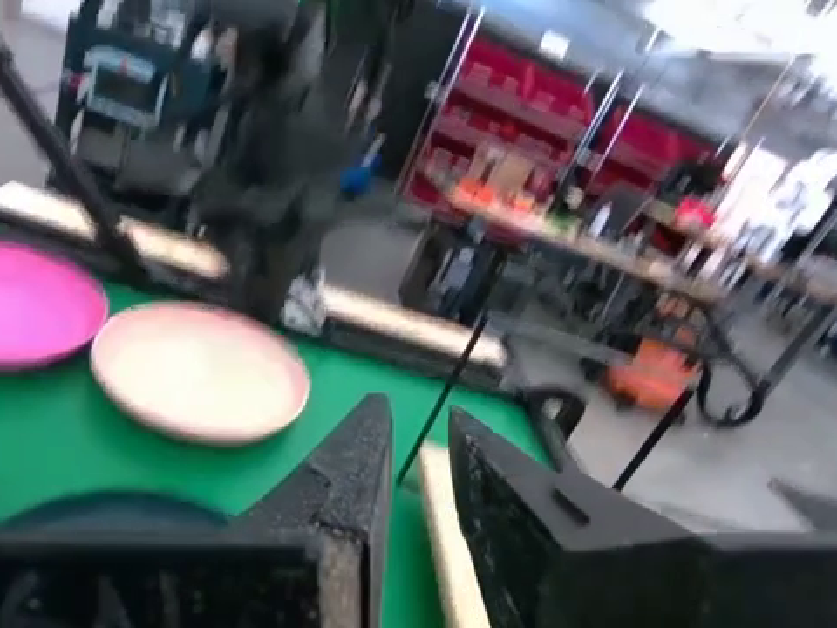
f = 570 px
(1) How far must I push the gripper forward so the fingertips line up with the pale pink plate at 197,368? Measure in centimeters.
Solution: 37.5cm.
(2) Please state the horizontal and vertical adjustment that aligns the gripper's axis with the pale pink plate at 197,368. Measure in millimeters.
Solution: 158mm left, 172mm down.
